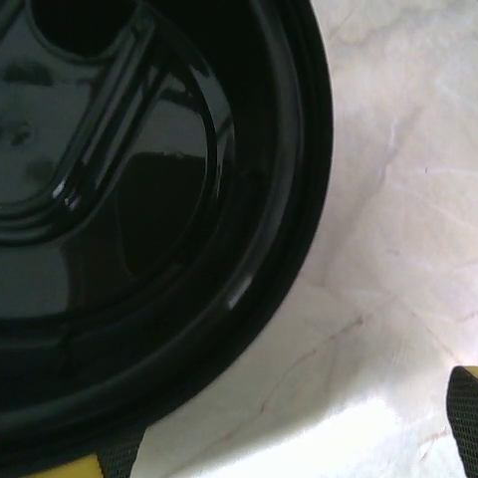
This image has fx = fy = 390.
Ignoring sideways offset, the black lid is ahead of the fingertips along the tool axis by 1.1 in.
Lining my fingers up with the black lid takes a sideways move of 1.3 in left.
